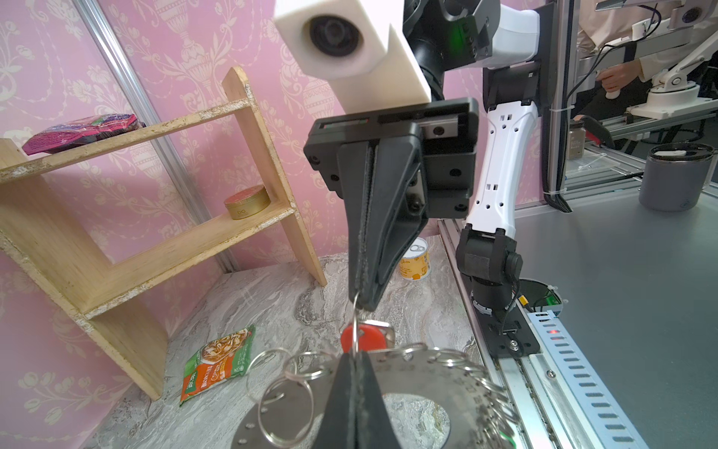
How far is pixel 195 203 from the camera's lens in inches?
30.90

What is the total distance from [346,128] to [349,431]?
134 millimetres

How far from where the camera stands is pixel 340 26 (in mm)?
94

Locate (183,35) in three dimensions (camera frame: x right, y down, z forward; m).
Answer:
(-0.420, -0.420, 0.613)

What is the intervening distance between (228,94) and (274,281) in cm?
46.2

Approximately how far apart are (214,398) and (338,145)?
0.53 meters

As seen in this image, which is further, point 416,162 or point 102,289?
point 102,289

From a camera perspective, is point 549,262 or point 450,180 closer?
point 450,180

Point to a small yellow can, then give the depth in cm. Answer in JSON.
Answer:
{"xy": [414, 265], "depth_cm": 55.6}

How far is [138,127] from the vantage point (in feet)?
1.34

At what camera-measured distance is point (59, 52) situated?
1.767 ft

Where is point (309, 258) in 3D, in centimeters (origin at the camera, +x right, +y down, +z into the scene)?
(-11.7, 8.9, 63.5)

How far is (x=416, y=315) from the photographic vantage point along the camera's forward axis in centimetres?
48.8

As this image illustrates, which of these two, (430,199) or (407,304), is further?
(407,304)

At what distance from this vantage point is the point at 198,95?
0.67 meters

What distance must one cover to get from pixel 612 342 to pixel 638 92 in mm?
1084

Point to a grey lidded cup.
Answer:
(676, 174)

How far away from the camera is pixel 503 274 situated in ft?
1.23

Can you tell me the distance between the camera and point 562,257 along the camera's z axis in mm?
506
